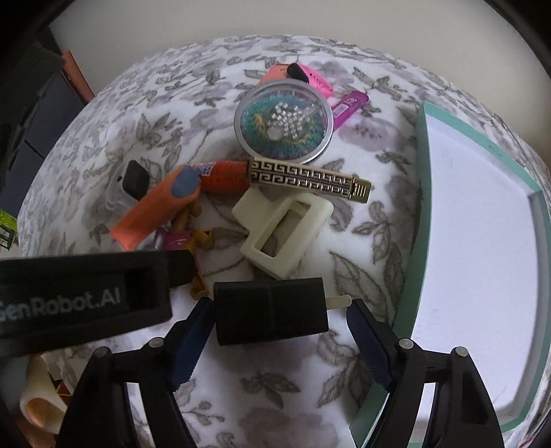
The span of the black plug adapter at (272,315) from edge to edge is 3 centimetres.
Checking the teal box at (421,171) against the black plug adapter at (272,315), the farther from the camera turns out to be the teal box.
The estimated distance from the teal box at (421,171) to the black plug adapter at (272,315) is 15 centimetres.
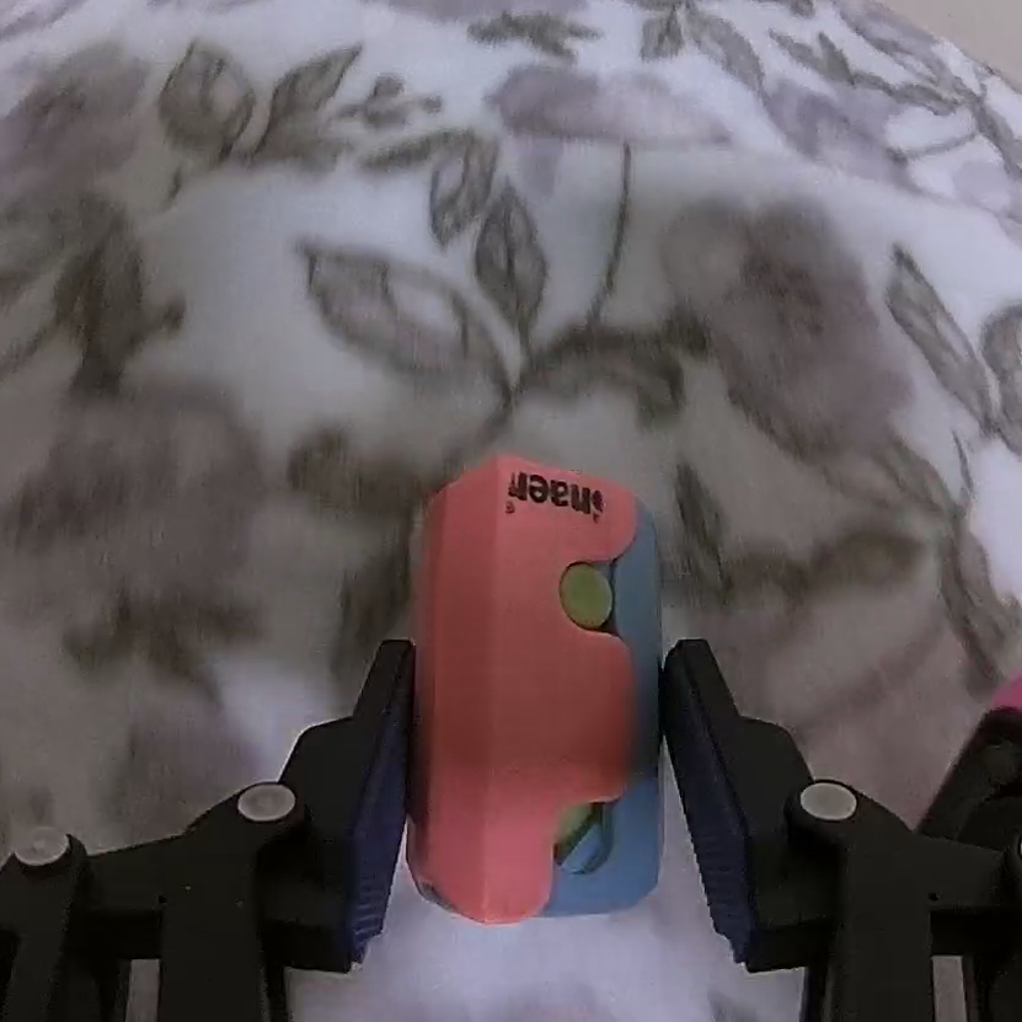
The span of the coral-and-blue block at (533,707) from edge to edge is 4 centimetres.
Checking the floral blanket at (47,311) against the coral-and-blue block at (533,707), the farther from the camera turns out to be the floral blanket.
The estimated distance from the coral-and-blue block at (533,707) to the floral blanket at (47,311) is 14 centimetres.
